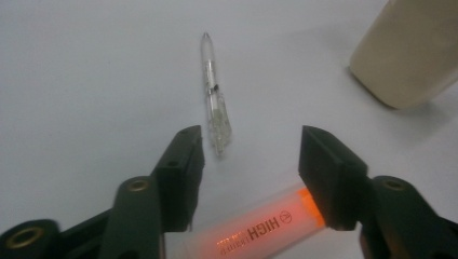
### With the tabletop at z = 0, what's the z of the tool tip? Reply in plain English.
The drop is 2.2 inches.

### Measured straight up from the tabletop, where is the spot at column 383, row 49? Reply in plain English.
It's 1.8 inches up.

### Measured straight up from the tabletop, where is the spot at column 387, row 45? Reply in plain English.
It's 2.0 inches up.

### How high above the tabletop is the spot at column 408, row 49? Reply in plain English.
Its height is 2.3 inches.

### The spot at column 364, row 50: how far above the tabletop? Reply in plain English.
Its height is 1.3 inches.

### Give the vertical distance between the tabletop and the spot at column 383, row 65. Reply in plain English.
Its height is 1.4 inches.

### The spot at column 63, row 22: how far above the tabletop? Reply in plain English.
Its height is 0.0 inches.

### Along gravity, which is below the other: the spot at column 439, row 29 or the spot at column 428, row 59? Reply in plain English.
The spot at column 428, row 59 is lower.

